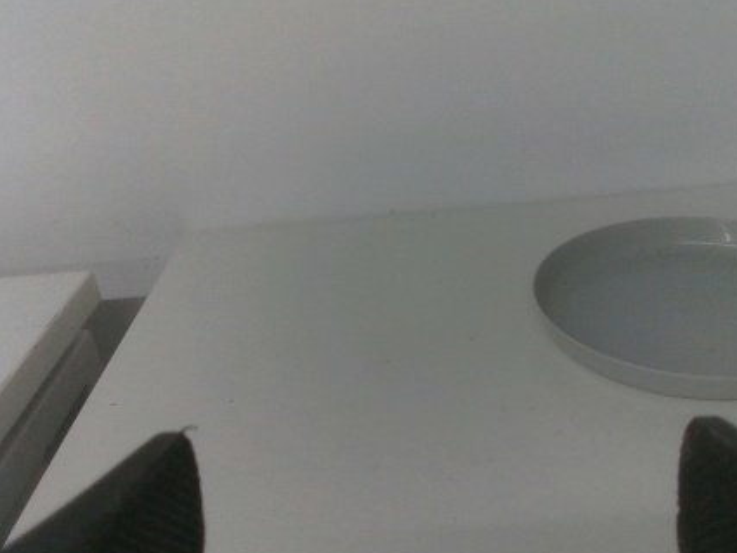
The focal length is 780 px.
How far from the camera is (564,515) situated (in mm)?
346

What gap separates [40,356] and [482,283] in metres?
0.300

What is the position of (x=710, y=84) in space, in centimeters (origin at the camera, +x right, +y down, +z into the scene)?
(26.2, -14.8, 59.2)

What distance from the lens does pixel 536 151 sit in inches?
24.57

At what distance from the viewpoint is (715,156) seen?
2.031 ft

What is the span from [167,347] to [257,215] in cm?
17.9

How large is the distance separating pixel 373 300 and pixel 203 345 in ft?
0.379

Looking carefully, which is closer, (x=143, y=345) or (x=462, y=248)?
(x=143, y=345)

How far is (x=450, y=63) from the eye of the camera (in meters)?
0.593

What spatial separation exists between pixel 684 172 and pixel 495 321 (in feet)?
0.815

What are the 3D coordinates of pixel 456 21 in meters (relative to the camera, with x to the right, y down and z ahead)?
(0.065, -0.188, 0.578)

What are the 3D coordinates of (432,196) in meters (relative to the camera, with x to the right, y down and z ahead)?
(0.053, -0.066, 0.648)

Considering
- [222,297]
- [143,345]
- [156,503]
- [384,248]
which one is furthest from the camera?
[384,248]

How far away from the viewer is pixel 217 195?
65.7 centimetres

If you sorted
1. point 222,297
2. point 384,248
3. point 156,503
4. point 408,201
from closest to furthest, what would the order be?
point 156,503, point 222,297, point 384,248, point 408,201

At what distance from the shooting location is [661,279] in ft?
1.665

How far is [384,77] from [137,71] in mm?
186

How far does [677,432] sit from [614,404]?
0.116 feet

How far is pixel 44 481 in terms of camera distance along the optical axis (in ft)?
1.374

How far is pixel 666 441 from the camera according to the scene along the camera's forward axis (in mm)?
378

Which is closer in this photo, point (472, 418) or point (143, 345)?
point (472, 418)

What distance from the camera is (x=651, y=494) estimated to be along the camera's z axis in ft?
1.147
